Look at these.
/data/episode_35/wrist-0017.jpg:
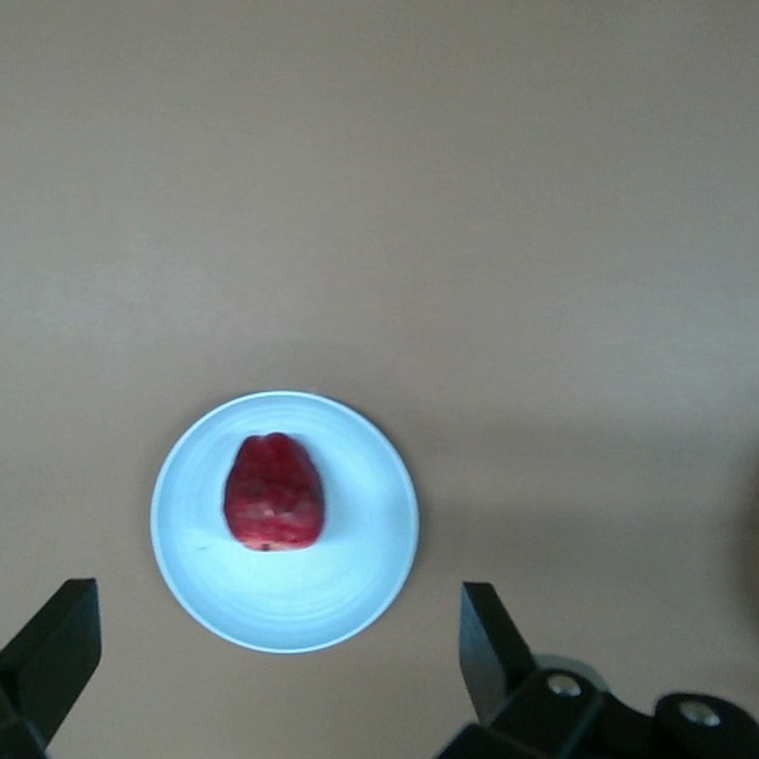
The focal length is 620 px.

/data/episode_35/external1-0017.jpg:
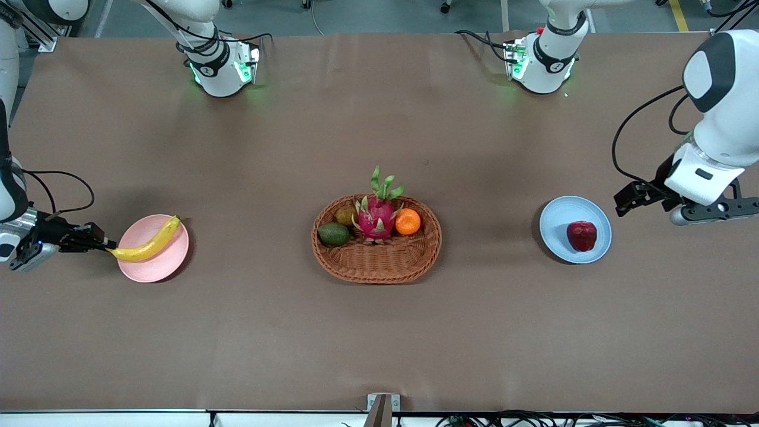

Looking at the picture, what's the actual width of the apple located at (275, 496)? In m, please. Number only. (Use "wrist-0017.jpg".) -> 0.066
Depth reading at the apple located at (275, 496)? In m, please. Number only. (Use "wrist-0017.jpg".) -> 0.411
